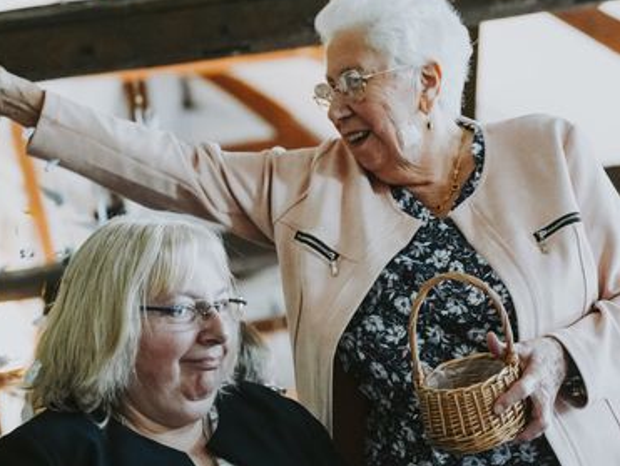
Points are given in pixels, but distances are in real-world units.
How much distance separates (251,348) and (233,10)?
172 cm

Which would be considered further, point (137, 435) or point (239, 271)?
point (239, 271)

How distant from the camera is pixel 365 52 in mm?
2341

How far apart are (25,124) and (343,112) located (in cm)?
55

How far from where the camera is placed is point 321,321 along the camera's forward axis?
89.1 inches

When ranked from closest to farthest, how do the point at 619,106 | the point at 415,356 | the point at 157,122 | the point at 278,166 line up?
1. the point at 415,356
2. the point at 278,166
3. the point at 619,106
4. the point at 157,122

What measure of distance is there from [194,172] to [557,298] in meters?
0.64

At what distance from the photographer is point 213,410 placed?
226 centimetres

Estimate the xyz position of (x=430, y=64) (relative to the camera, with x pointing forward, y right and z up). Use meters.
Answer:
(2.38, 0.20, 0.29)

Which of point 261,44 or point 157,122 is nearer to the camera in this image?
point 261,44

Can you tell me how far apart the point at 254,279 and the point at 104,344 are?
17.6ft

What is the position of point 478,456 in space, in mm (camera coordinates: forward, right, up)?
(2192, 263, -348)

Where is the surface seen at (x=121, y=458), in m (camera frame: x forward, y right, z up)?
(2.06, -0.27, -0.33)

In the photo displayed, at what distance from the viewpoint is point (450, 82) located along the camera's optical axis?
7.95 ft

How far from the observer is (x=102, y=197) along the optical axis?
797 centimetres

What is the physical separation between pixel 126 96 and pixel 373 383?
9305 millimetres

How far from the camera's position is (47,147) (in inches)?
92.8

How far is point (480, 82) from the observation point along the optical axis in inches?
344

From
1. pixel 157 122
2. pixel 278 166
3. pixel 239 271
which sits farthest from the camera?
pixel 157 122

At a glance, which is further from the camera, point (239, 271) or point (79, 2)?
point (239, 271)

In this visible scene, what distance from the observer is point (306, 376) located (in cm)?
235

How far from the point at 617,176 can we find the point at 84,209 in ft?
13.2

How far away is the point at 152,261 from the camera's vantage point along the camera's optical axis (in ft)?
7.08
